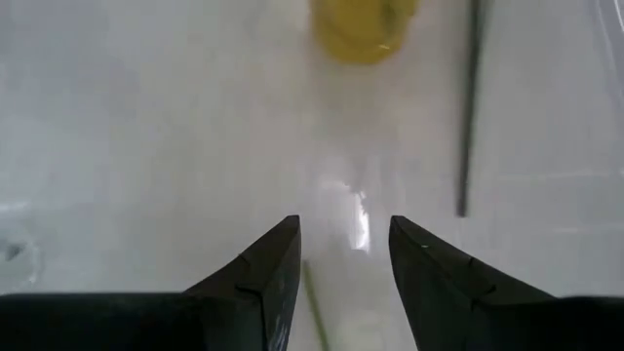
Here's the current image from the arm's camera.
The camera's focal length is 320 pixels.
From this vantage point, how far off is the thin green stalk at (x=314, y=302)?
6.8 in
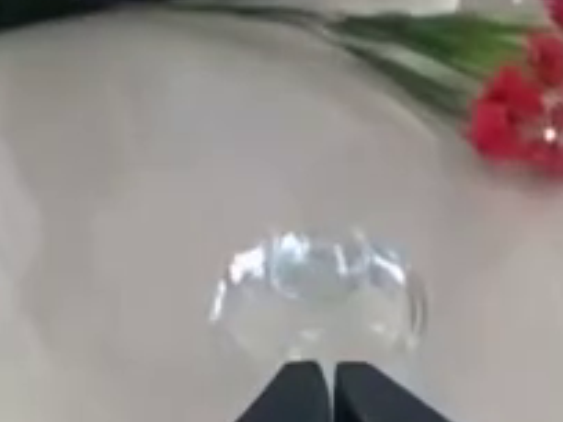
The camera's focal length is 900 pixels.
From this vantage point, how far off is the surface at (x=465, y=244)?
17.1 in
